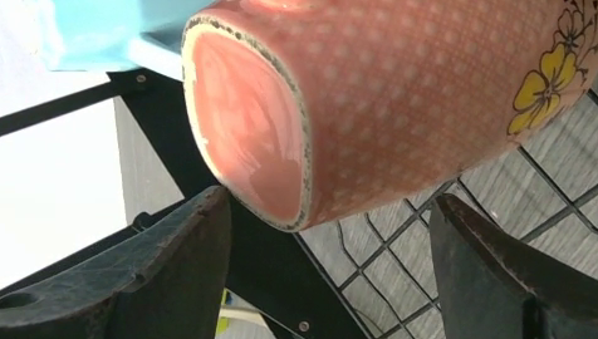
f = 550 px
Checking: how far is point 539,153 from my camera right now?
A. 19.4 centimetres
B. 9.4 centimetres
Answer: A. 19.4 centimetres
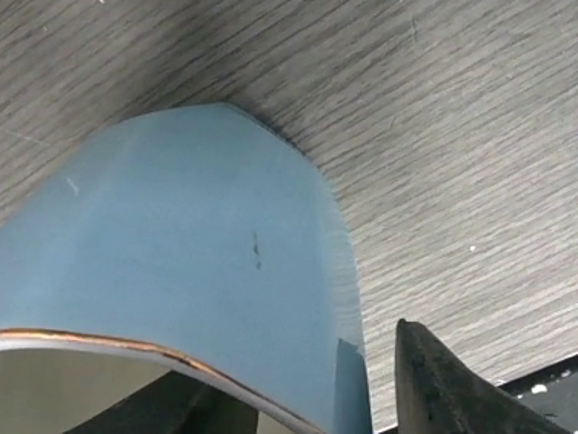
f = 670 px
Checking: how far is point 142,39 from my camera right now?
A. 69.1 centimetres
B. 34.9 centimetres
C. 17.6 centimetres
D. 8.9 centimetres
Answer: C. 17.6 centimetres
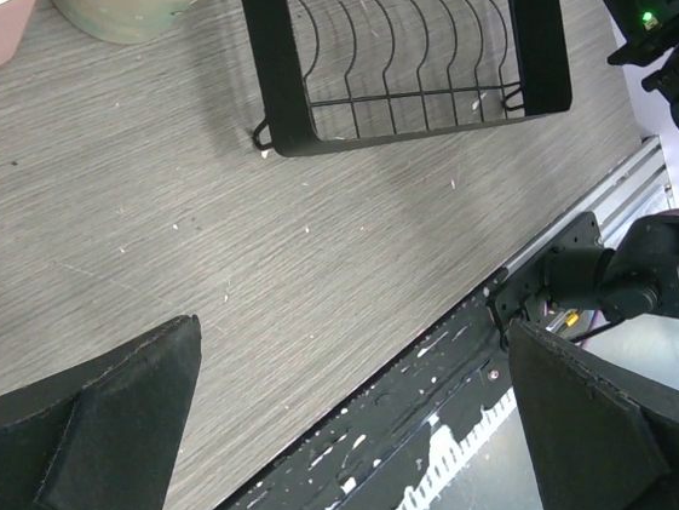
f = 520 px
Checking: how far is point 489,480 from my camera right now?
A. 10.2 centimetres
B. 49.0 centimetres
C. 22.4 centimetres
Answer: B. 49.0 centimetres
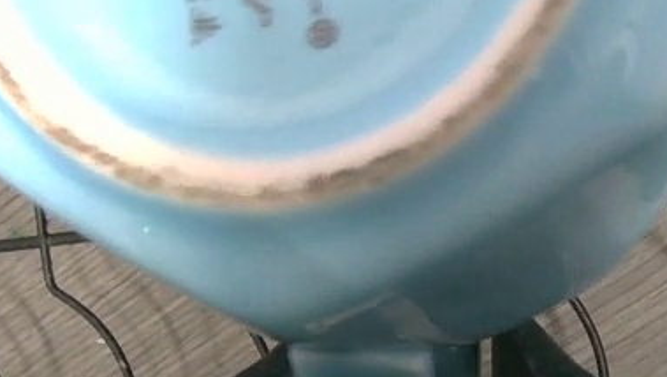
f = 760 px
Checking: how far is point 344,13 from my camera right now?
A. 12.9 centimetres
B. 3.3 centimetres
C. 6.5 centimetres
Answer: C. 6.5 centimetres
